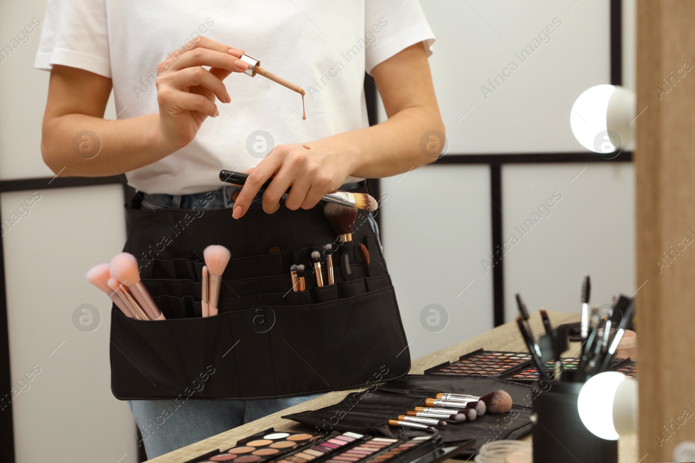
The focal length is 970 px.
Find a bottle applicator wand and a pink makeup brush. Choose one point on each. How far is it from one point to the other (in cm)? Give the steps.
Bottle applicator wand: at (272, 77), depth: about 104.9 cm
Pink makeup brush: at (215, 273), depth: about 112.9 cm
Difference across the image: about 22.7 cm
Depth difference = 112.9 - 104.9 = 8.0 cm
Straight-line distance = sqrt(difference across the image^2 + depth difference^2) = sqrt(22.7^2 + 8.0^2) = 24.1 cm
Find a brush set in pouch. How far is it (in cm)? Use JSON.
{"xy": [254, 305], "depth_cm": 114.9}
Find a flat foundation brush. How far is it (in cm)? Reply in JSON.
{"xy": [328, 196], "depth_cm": 109.1}
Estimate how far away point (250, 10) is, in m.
1.167
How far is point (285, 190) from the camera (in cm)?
104.0
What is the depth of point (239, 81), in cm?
117.1
